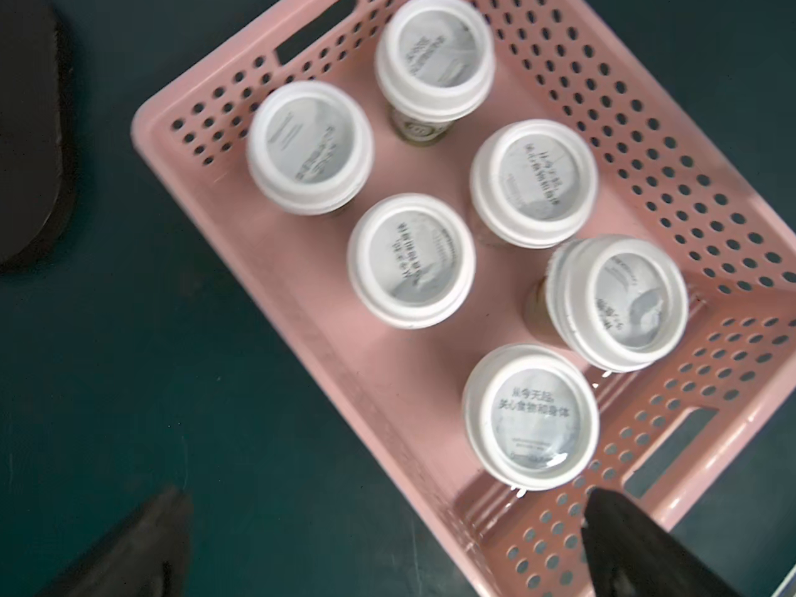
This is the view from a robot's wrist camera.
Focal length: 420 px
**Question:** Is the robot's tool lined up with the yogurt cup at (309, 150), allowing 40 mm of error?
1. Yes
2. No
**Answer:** 2. No

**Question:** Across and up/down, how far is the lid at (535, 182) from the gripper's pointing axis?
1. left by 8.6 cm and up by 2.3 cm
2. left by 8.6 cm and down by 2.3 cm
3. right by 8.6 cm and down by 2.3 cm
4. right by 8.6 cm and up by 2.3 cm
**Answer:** 4. right by 8.6 cm and up by 2.3 cm

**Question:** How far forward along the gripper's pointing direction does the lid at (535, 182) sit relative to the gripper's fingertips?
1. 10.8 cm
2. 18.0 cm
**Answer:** 2. 18.0 cm

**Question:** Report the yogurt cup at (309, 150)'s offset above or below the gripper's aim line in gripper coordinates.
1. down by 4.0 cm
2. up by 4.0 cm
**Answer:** 2. up by 4.0 cm

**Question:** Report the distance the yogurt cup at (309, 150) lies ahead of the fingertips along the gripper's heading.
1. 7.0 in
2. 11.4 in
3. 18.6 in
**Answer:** 1. 7.0 in

